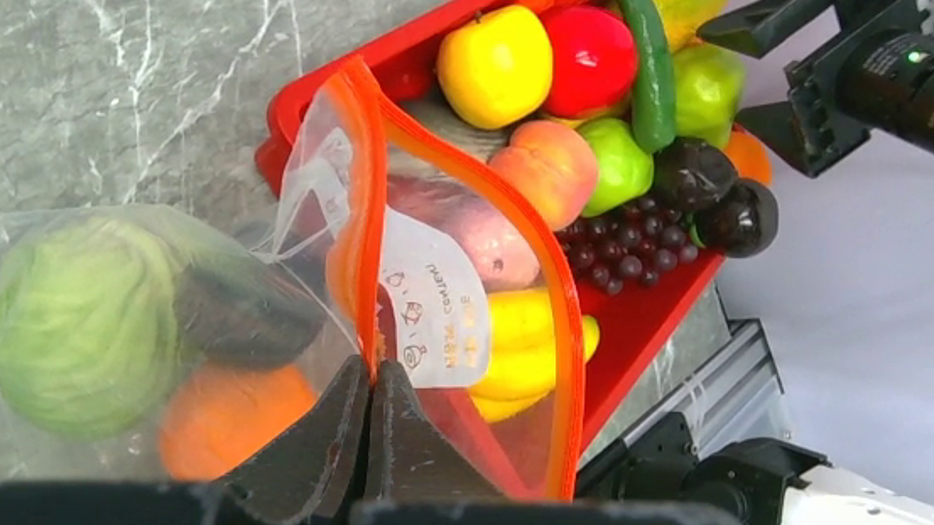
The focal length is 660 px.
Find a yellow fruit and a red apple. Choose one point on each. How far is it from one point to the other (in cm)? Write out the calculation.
Yellow fruit: pixel (495, 63), depth ≈ 41.3 cm
Red apple: pixel (593, 41), depth ≈ 44.7 cm
Difference across the image ≈ 7.6 cm
Depth difference = 44.7 - 41.3 = 3.4 cm
Total distance = sqrt(difference across the image^2 + depth difference^2) = sqrt(7.6^2 + 3.4^2) = 8.3 cm
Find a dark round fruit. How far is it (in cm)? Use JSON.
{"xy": [630, 265], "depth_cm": 53.2}
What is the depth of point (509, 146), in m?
0.473
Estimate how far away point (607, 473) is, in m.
0.558
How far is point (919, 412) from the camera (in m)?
0.649
